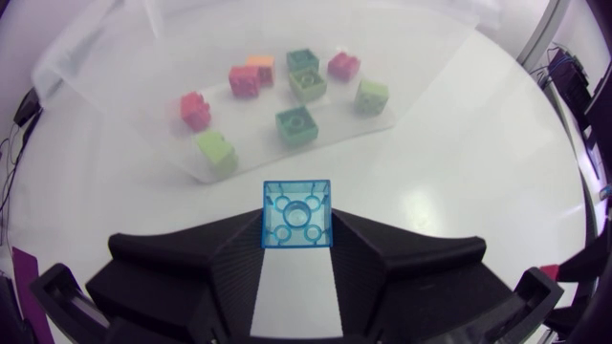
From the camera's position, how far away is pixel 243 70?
8.5 cm

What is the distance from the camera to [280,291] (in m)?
0.152

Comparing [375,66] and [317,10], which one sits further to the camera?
[375,66]

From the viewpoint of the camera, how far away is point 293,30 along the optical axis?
0.235 ft

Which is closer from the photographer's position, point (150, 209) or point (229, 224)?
point (229, 224)

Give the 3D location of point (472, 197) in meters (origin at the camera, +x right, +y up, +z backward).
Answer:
(0.205, -0.048, -0.188)

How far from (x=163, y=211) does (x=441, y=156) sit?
12.12 inches

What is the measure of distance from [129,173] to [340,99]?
24.0 centimetres

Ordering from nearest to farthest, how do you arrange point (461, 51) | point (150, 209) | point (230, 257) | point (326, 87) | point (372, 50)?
point (230, 257) → point (372, 50) → point (326, 87) → point (150, 209) → point (461, 51)

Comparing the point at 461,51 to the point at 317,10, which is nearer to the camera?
the point at 317,10

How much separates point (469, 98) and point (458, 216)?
0.214 meters

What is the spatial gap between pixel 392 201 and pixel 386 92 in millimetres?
102

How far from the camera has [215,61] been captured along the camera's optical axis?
0.245ft

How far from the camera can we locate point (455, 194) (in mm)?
191

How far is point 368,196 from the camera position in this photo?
192mm

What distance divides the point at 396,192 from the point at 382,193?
1.5cm

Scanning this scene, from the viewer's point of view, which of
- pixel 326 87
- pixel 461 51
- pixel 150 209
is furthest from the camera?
pixel 461 51

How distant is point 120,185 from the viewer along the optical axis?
0.190m

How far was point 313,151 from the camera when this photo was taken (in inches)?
8.45

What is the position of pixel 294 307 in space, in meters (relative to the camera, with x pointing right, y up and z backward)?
(-0.002, -0.123, -0.146)

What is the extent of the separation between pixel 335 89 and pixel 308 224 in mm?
79

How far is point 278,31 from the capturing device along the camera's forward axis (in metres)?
0.070

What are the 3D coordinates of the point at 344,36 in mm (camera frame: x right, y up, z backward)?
(21, 52, -83)
